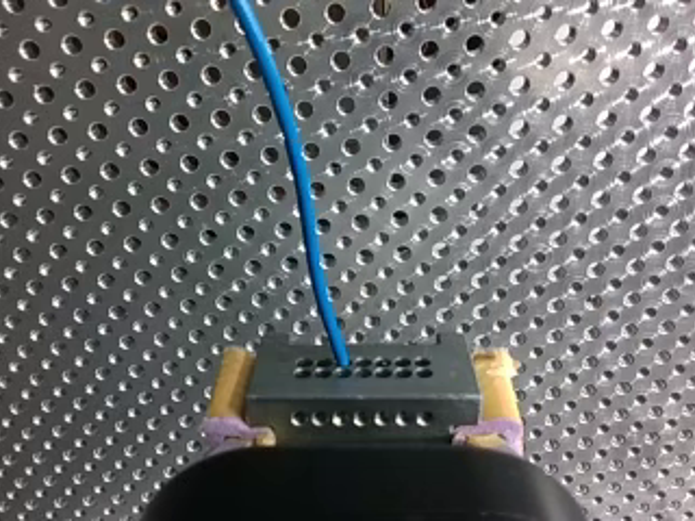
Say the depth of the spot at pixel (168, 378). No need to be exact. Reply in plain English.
It's about 382mm away.
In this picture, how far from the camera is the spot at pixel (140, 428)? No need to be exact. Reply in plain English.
Close to 399mm.
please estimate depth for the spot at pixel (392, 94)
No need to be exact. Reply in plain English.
It's about 312mm away.
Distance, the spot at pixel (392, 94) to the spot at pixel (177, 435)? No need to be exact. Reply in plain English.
approx 245mm
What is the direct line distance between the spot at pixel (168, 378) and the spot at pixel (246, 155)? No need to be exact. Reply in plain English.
Somewhere around 146mm.
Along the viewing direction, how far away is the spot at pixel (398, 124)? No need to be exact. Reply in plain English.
311mm or so.
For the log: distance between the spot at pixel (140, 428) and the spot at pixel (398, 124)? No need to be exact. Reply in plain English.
242mm
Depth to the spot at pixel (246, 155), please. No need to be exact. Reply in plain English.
Approximately 320mm.
